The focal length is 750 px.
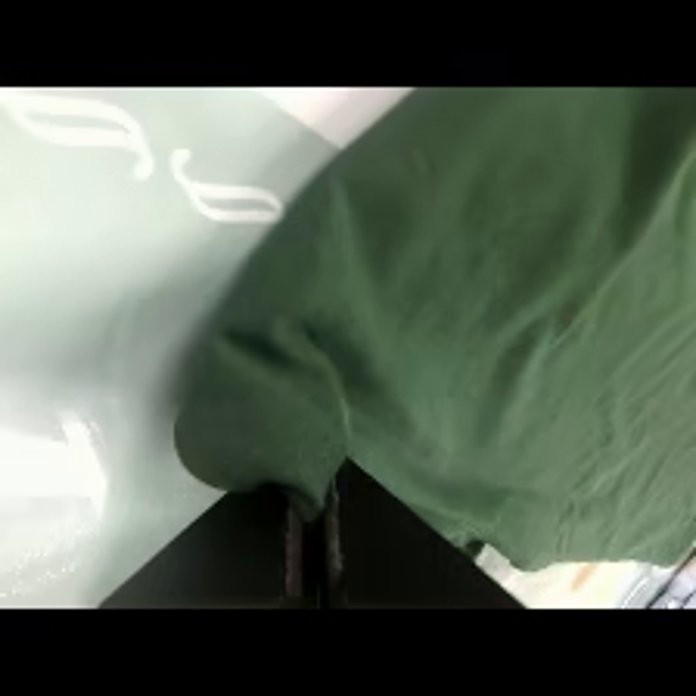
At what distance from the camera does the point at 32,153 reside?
4.54 inches

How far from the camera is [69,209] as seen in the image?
0.404 feet

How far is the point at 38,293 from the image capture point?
0.127 m

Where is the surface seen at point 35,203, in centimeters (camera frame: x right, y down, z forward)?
(-4.6, -2.5, 11.9)

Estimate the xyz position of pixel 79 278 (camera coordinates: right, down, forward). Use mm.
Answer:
(-43, -14, 130)

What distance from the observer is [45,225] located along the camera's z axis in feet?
0.400

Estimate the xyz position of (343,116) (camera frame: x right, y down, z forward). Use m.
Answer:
(0.004, -0.048, 0.146)

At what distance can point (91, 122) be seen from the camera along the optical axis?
0.388ft

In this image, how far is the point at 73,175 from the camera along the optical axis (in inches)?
4.75

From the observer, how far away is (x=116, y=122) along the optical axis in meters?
0.120

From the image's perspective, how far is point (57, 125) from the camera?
115mm

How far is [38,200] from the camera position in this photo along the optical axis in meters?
0.119
